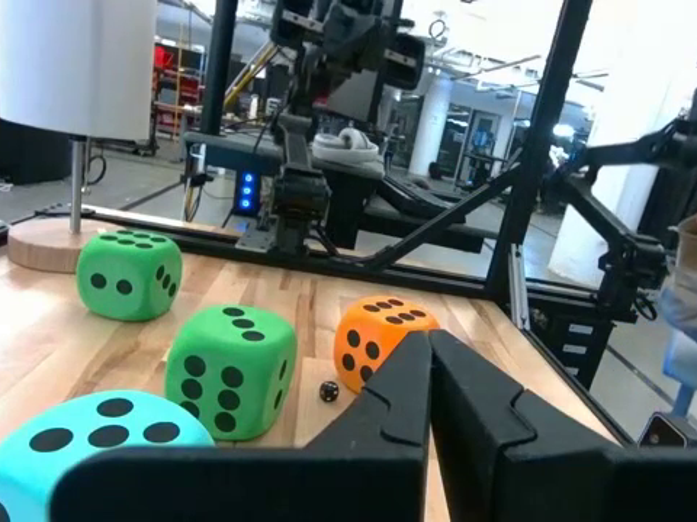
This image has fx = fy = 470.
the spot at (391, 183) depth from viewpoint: 116.4 cm
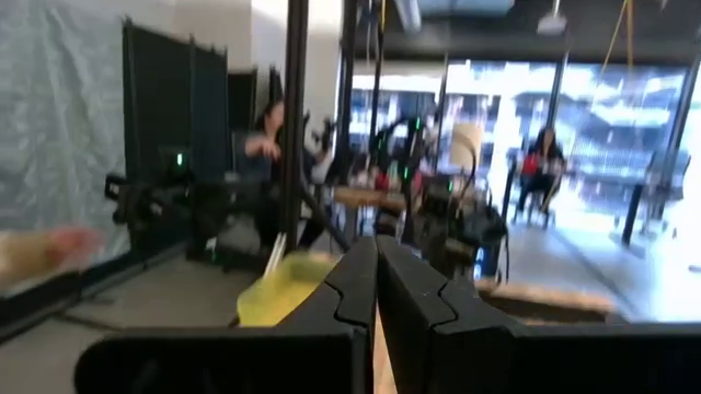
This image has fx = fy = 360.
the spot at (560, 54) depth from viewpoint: 404.8 cm
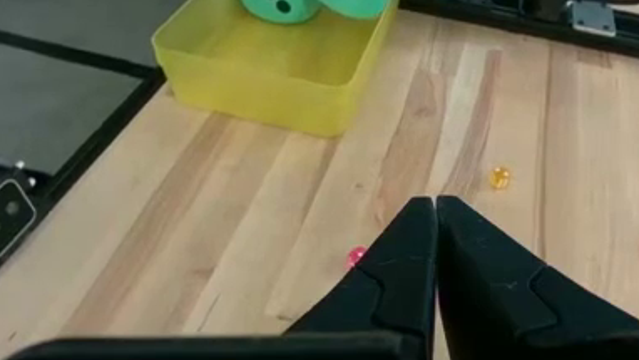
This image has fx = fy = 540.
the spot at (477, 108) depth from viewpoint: 53.3 cm
